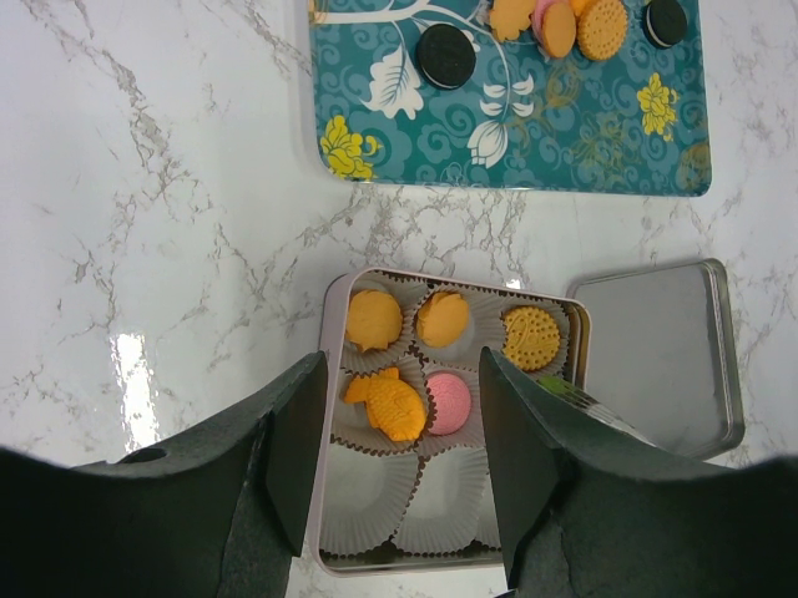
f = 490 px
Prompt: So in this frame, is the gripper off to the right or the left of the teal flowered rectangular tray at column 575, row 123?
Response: left

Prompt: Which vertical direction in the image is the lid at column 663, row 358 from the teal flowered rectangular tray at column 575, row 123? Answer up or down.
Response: down

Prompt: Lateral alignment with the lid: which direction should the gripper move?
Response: right

